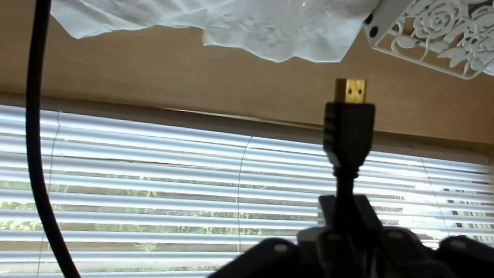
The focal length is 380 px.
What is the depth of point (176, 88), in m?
0.464
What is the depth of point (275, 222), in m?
0.521
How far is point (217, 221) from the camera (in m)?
0.495
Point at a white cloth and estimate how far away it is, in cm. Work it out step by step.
Pixel: (282, 20)
Edges: (59, 22), (361, 22)
Size in the image = 361 - 59 = 302 px
Actual size: about 29.2 cm
Distance from the camera = focal length * actual size / size in the image = 380 * 29.2 / 302 = 36.7 cm
